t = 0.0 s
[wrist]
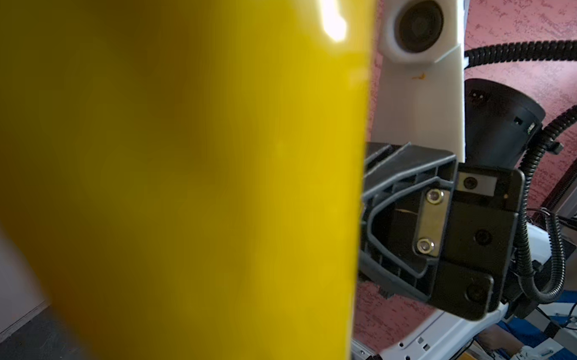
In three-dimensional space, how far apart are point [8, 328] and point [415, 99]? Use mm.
~406 mm
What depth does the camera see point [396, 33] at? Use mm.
~141 mm
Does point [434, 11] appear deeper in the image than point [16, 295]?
no
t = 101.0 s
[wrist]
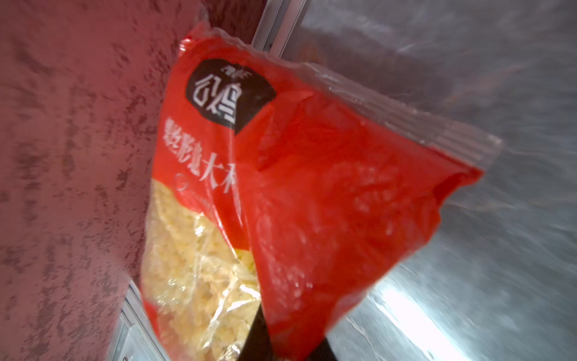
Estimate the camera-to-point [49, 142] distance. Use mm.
~111 mm
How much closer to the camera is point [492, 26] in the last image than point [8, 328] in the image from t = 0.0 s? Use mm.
195 mm
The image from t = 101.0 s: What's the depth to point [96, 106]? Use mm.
~118 mm
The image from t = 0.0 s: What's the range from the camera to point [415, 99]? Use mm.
~156 mm
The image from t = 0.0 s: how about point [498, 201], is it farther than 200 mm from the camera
no
